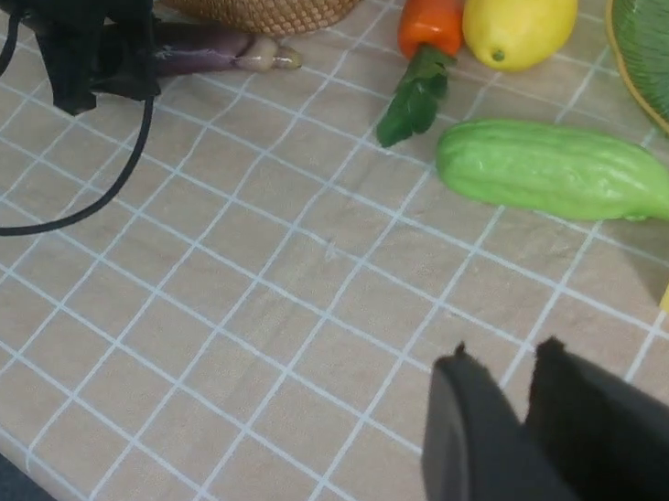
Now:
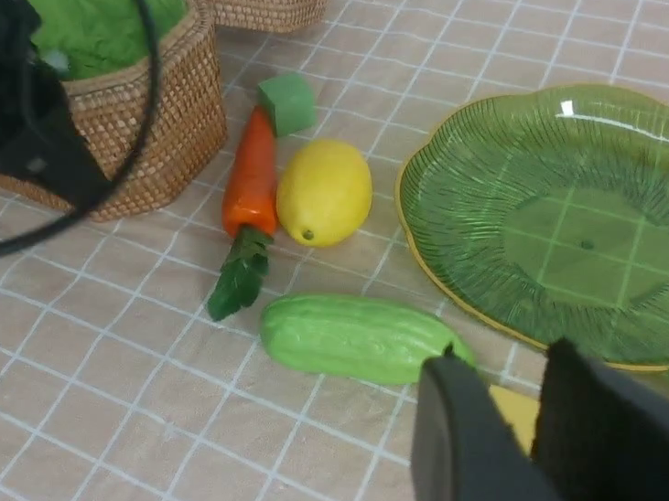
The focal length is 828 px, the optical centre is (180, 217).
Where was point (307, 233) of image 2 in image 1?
[497, 54]
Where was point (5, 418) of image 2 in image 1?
[166, 230]
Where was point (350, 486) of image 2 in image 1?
[524, 321]
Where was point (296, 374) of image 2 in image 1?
[472, 204]
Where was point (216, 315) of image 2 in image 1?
[385, 141]
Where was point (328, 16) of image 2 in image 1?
out of view
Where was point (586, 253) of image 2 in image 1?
out of view
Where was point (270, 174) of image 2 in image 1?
out of view
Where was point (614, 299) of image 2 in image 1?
out of view
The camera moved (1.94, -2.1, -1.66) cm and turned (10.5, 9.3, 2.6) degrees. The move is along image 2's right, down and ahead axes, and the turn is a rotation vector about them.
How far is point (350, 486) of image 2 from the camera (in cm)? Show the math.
Match in image 1: (524, 321)
Lens distortion: small
Corrected for the turn = (524, 321) rotated by (-10.5, -9.3, -2.6) degrees = (392, 458)
Shift in x = 392 − 350 = 42 px
Pixels from centre = 392 − 180 = 212 px
Depth = (focal length × move right − pixels from centre × move ahead) ÷ shift = (828 × 1.94 − 212 × (-1.66)) ÷ 42 = (1606.32 − (-351.92)) ÷ 42 = 1958.24 ÷ 42 = 46.6 cm
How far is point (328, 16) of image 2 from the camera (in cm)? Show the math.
Match in image 1: out of view, so can't triangulate
Estimated depth ≈ 80.6 cm
